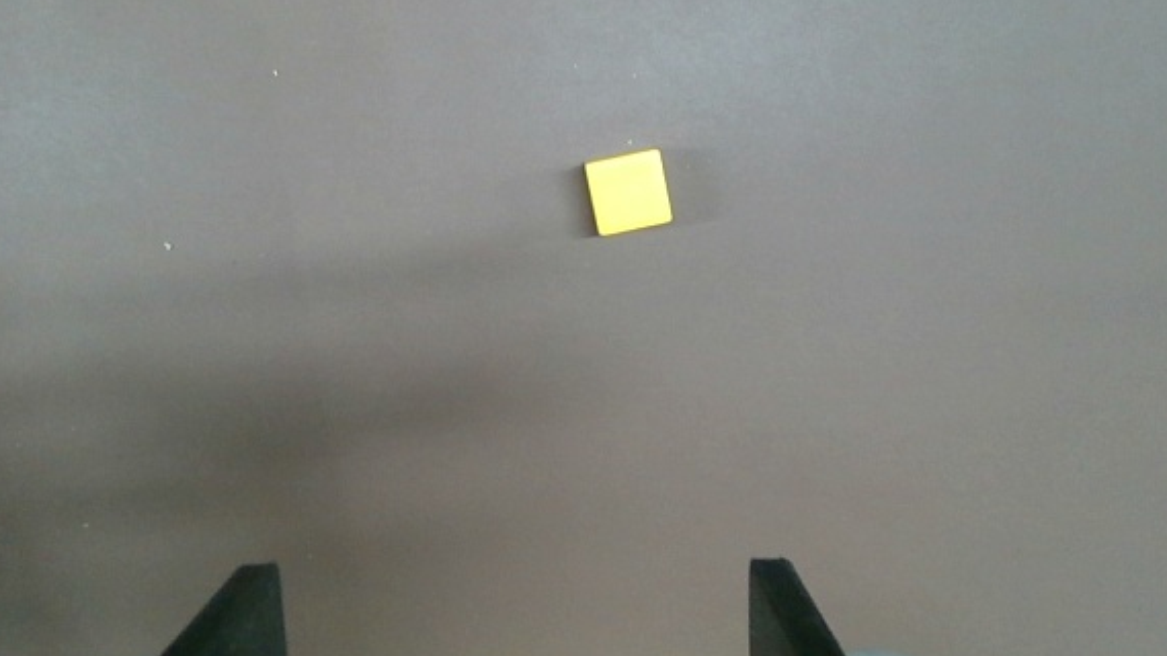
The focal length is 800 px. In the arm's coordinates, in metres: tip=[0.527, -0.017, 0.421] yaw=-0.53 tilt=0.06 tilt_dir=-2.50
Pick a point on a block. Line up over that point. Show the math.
Block: at (628, 191)
Where the gripper would land: (562, 266)
Gap right in the picture ≈ 0.046 m
Gap up in the picture ≈ 0.056 m
Picture right, in the arm's axes = (cos(yaw), sin(yaw)) = (cos(-0.53), sin(-0.53)) = (0.863, -0.506)
Picture up, in the arm's axes = (-sin(yaw), cos(yaw)) = (0.506, 0.863)
Move = gap right × picture right + gap up × picture up = 0.046 × (0.863, -0.506) + 0.056 × (0.506, 0.863) = (0.068, 0.025) m
Goal = tip + move = (0.527, -0.017) + (0.068, 0.025) = (0.595, 0.008) m
Length of the move = √(0.068² + 0.025²) = 0.072 m
Lined up before moving (within 0.02 m)? 0.072 ≥ 0.02, so no
